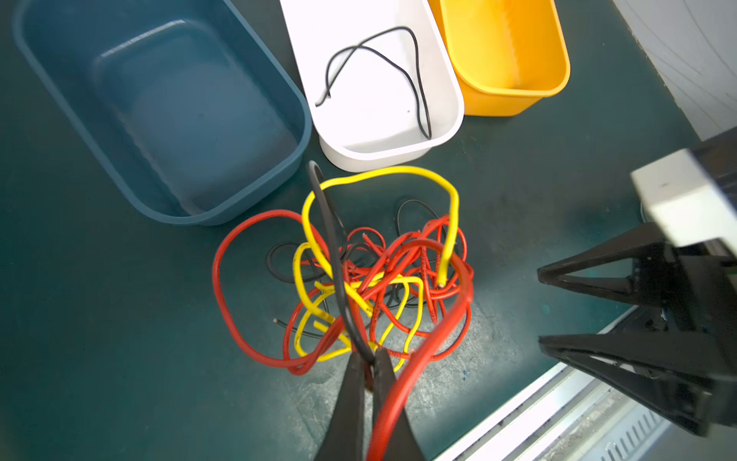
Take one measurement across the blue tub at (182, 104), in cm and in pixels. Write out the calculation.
True span: about 16.7 cm
Opposite edges: (84, 141), (246, 22)
Span in the image = sqrt((246 - 84)^2 + (141 - 22)^2) = 201 px
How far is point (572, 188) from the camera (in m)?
0.364
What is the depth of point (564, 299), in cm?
32.7
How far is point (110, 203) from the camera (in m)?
0.257
